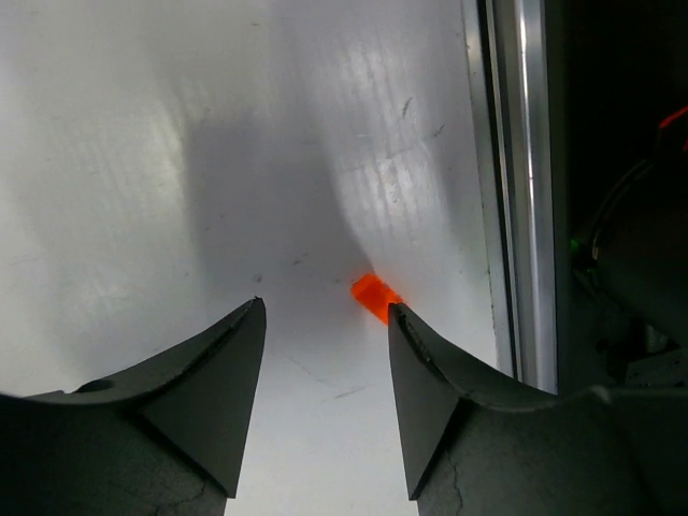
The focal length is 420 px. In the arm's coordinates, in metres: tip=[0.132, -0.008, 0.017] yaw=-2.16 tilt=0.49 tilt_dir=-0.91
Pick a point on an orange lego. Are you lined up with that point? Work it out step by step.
Orange lego: at (373, 295)
Spot straight below the gripper: (320, 288)
Gap right in the image ≈ 0.021 m
Gap up in the image ≈ -0.004 m
Image right, in the arm's axes = (cos(yaw), sin(yaw)) = (cos(-2.16), sin(-2.16)) = (-0.556, -0.831)
Image up, in the arm's axes = (-sin(yaw), cos(yaw)) = (0.831, -0.556)
Move = gap right * image right + gap up * image up = 0.021 * (-0.556, -0.831) + (-0.004) * (0.831, -0.556) = (-0.015, -0.015) m
Goal = tip + move = (0.132, -0.008) + (-0.015, -0.015) = (0.117, -0.023) m
Distance to move = sqrt((-0.015)^2 + (-0.015)^2) = 0.021 m
Lined up (within 0.02 m)? 0.021 >= 0.02, so no
